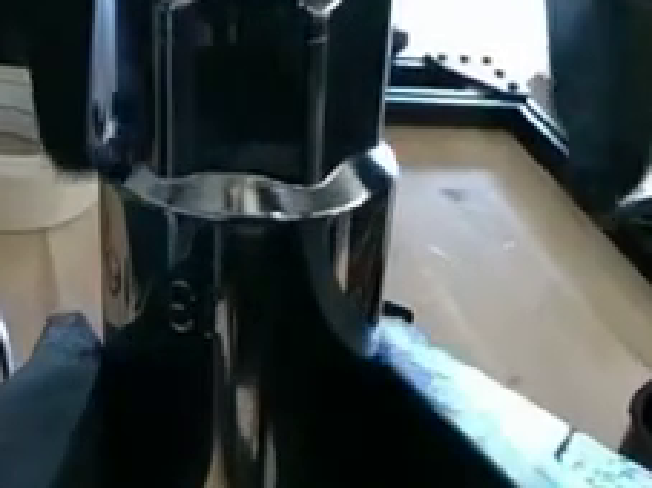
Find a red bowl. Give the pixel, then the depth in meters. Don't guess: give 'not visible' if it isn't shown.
not visible
